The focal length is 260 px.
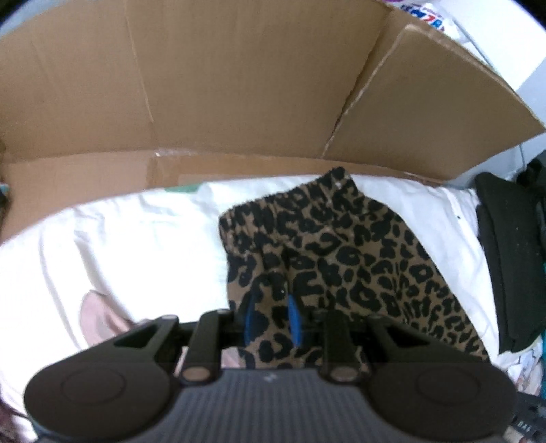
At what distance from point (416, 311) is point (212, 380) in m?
0.249

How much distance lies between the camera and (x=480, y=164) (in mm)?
283

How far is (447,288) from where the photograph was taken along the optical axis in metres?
0.233

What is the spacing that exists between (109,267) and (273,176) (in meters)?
0.206

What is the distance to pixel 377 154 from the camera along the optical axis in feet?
0.947

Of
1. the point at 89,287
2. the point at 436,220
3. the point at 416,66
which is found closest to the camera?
the point at 416,66

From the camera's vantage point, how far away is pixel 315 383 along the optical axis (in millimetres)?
58

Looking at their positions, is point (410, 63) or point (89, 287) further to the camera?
point (89, 287)

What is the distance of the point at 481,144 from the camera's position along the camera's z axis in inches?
8.53

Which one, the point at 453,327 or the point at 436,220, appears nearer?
the point at 453,327

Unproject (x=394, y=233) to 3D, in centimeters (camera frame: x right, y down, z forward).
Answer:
(12.9, -1.4, 24.8)

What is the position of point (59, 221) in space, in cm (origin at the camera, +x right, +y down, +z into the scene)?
(-24.6, -2.9, 22.0)

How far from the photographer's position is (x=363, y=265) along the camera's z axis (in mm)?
229

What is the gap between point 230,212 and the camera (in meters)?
0.220

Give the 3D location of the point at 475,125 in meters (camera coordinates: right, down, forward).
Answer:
(0.222, -0.132, 0.190)

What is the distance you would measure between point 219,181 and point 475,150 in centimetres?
32.2

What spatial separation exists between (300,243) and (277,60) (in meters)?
0.162

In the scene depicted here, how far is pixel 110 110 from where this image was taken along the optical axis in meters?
0.207

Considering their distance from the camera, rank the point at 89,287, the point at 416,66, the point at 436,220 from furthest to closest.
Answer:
1. the point at 436,220
2. the point at 89,287
3. the point at 416,66

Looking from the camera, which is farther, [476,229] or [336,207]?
[476,229]

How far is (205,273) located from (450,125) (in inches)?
11.70

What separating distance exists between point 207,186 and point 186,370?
0.742 feet

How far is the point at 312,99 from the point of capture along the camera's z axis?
0.712 ft
